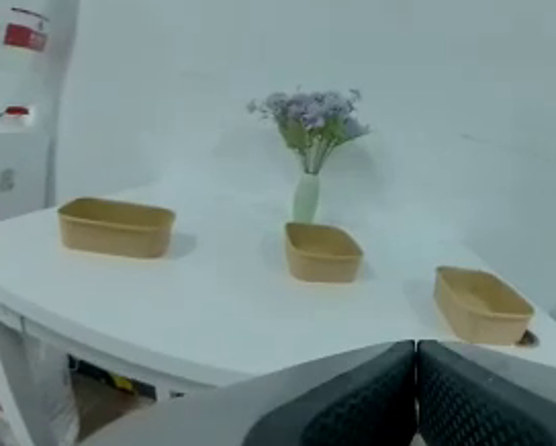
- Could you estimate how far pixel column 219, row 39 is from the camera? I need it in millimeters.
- 826mm
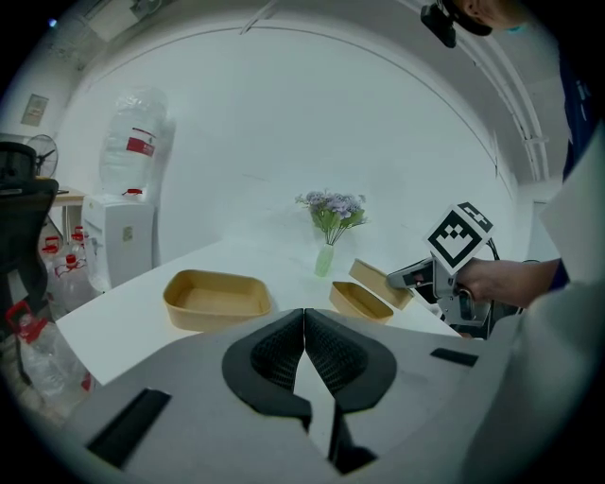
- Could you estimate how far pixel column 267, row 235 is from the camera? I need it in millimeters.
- 627mm
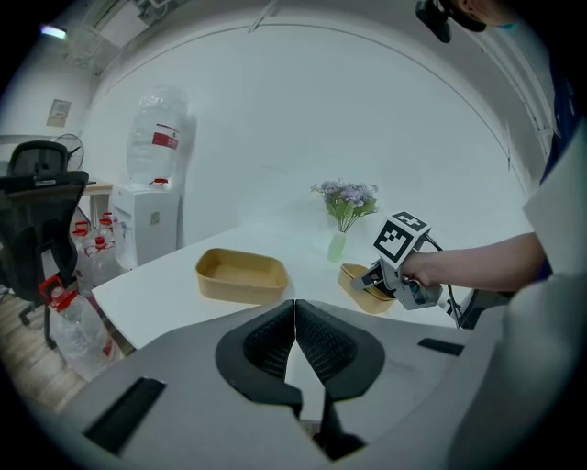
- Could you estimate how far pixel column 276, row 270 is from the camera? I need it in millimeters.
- 318mm
